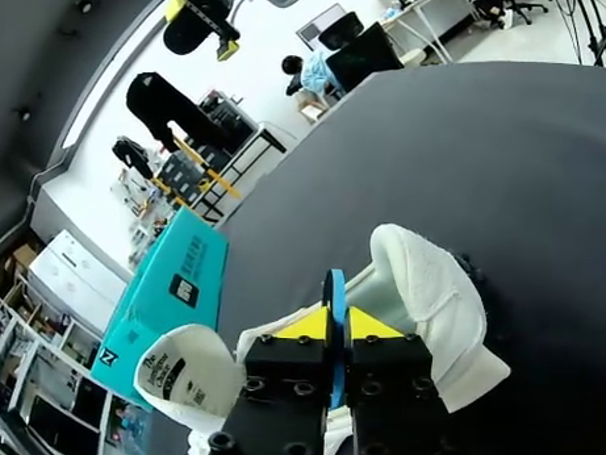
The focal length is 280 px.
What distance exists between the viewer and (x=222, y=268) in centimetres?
62.4

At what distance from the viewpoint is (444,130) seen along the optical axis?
328 millimetres

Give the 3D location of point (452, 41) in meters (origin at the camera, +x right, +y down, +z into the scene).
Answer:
(1.868, -2.385, 2.590)

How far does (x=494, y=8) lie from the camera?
175.2 cm

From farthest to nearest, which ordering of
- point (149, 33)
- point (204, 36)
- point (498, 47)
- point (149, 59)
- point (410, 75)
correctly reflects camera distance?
point (149, 59) → point (149, 33) → point (498, 47) → point (410, 75) → point (204, 36)

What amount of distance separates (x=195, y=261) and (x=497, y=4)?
3522 mm

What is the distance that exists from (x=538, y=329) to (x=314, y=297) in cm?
23.9

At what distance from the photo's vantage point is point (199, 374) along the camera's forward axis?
147 millimetres

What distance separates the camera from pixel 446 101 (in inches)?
14.57

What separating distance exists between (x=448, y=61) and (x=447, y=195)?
9.849 feet

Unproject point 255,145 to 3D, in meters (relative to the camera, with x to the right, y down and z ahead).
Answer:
(-0.562, -0.934, 3.083)

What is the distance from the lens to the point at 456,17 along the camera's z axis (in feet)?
8.22

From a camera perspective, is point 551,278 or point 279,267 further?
point 279,267

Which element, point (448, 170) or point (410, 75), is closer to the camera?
point (448, 170)

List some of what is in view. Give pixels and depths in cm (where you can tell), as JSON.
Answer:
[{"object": "shoe", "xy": [435, 282], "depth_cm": 10.3}, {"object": "insole", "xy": [338, 292]}]

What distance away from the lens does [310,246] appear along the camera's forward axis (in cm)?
40.1

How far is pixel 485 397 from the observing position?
121 mm

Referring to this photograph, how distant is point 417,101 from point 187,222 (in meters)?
0.57
